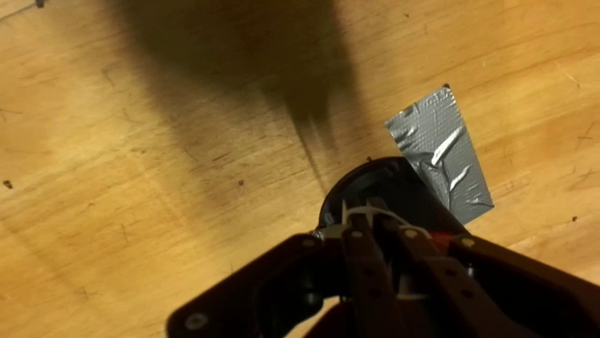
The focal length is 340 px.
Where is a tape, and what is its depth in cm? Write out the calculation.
Location: (445, 155)
Edge pixels: (419, 176), (472, 144)
Size in the image = √((472 - 419)² + (176 - 144)²) = 62 px
Actual size ≈ 4.6 cm
Distance = focal length · actual size / size in the image = 340 · 4.6 / 62 = 25.2 cm
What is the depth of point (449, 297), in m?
0.08
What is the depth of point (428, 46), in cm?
21.9
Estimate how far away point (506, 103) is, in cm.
24.7
